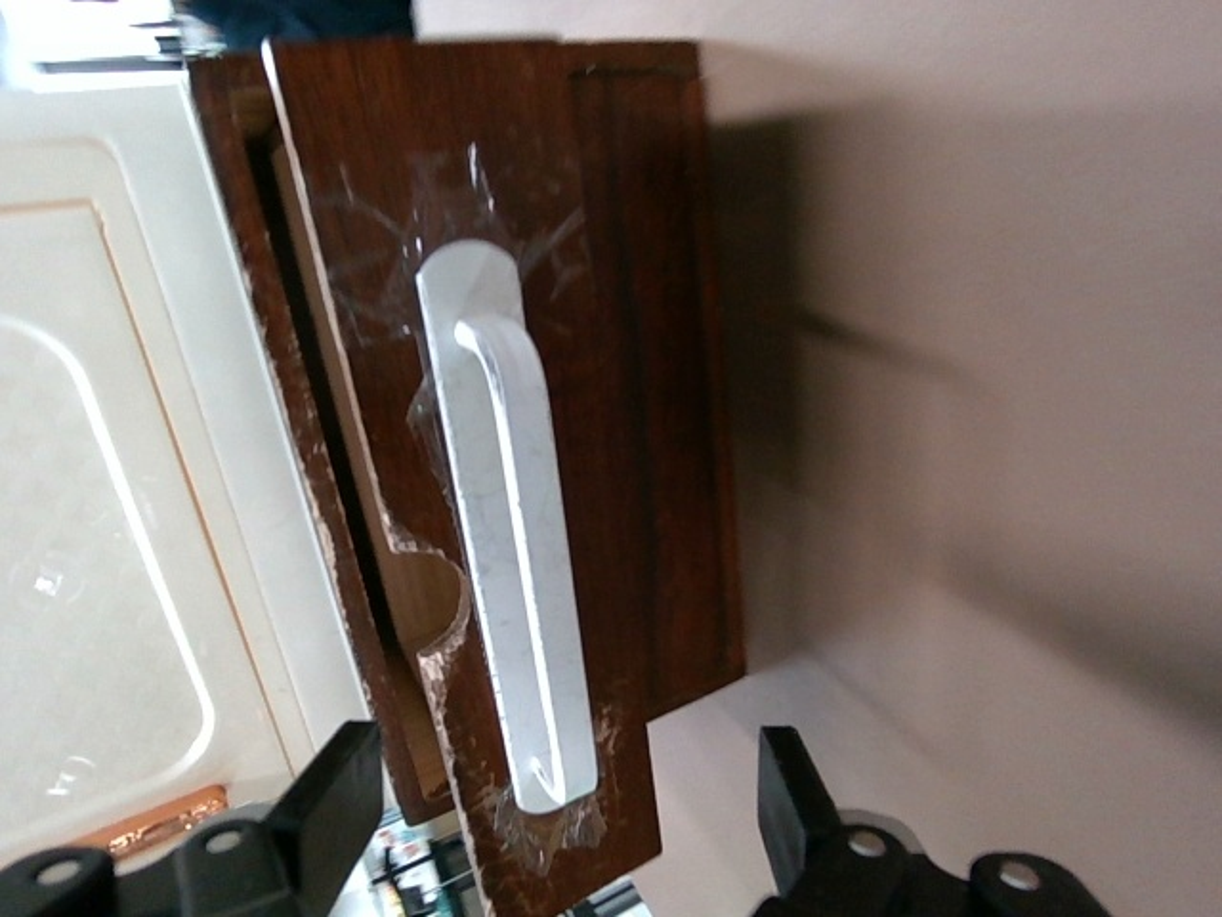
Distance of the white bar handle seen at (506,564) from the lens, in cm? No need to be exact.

It's roughly 24 cm from the lens.

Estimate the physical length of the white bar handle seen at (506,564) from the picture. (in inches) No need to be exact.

Around 7 in long.

